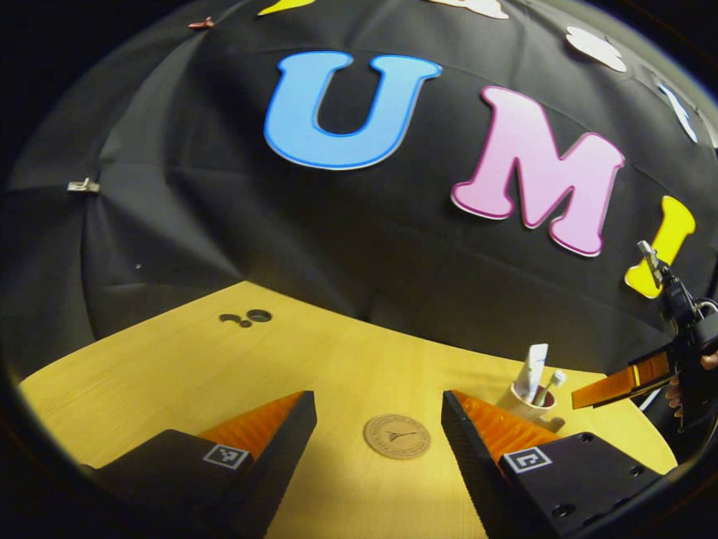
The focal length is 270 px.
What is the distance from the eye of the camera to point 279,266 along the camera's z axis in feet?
1.855

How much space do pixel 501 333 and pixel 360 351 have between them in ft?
1.047

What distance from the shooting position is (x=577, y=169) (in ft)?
1.147

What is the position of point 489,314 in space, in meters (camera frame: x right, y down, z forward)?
(0.275, 0.108, 0.504)

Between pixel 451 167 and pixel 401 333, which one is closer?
pixel 451 167

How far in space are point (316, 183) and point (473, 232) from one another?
0.310 m

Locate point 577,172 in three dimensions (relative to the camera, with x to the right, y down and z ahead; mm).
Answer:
(418, -224, 352)

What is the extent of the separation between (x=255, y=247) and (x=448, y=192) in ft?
1.363

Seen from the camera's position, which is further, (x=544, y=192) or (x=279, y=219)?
(x=279, y=219)

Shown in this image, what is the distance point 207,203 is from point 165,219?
0.397 feet

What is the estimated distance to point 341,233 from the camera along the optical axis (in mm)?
506

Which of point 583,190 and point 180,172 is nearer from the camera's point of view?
point 583,190

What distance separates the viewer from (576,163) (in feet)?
1.134

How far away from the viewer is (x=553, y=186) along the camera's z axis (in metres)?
0.377

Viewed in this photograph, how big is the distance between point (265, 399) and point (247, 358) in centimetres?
9.3

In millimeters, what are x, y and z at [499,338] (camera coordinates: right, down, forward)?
(316, 175, 517)

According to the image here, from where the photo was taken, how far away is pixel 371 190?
1.503ft

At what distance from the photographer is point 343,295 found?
0.565 meters

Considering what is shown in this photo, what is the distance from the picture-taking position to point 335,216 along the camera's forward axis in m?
0.494

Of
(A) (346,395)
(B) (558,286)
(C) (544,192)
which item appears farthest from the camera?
(B) (558,286)

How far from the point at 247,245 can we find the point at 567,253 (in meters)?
0.679

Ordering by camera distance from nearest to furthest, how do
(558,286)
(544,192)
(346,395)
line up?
(346,395) → (544,192) → (558,286)

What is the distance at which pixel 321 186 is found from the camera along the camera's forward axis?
47.3cm
